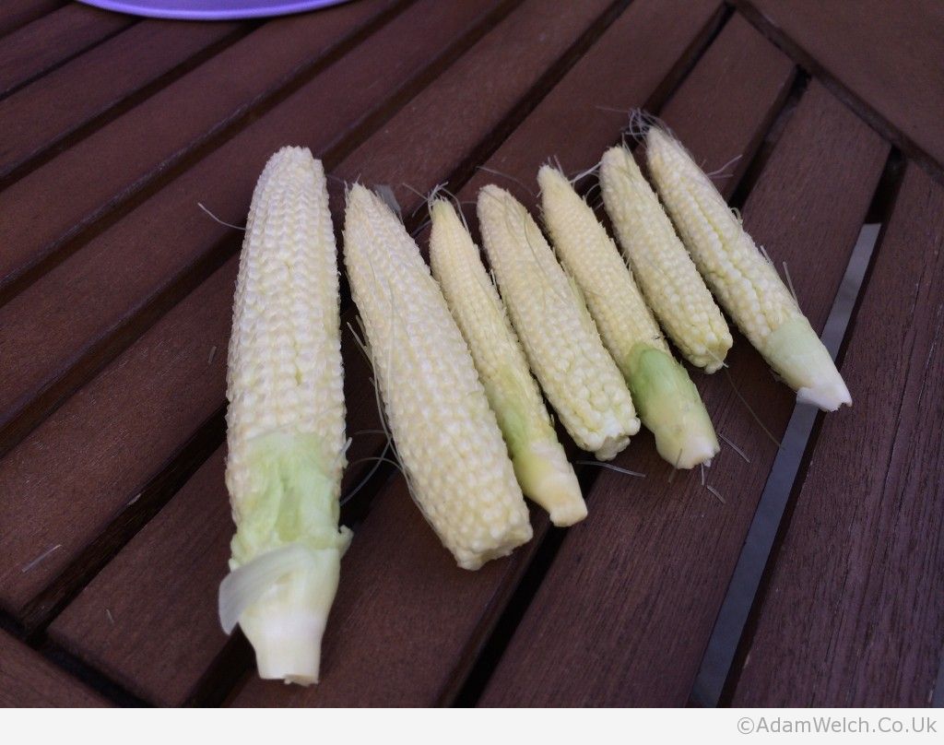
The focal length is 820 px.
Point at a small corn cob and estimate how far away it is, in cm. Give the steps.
Position in the image: (284, 423)
Endpoints: (280, 676), (291, 147)
Size in the image = √((291 - 280)² + (676 - 147)²) = 529 px
Physical size ≈ 12.5 cm
Depth = focal length · physical size / size in the image = 820 · 12.5 / 529 = 19.4 cm
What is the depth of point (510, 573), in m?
0.202
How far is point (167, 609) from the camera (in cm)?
19.2
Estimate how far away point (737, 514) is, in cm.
21.3
